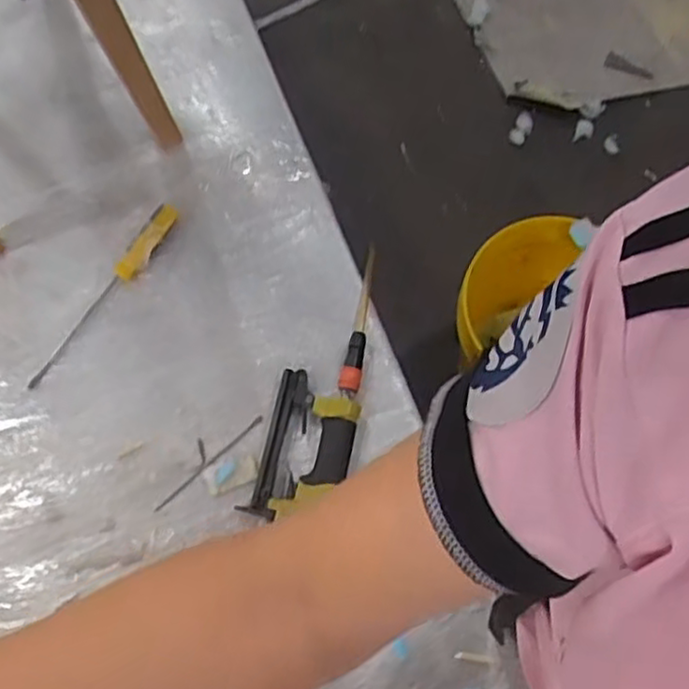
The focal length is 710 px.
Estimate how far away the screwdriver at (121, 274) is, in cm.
90.5
